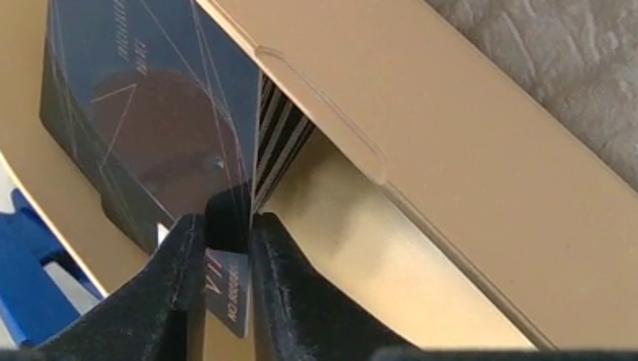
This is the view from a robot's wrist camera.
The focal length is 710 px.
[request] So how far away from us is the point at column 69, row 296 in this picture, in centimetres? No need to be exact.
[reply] 25 centimetres.
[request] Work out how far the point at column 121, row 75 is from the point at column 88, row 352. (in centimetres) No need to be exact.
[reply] 9 centimetres.
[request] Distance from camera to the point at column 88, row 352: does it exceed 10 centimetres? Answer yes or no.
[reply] No.
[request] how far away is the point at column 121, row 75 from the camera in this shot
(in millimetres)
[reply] 150 millimetres.
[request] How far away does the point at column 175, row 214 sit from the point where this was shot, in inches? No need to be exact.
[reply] 6 inches.
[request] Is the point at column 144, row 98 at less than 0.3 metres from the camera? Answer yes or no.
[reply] Yes.
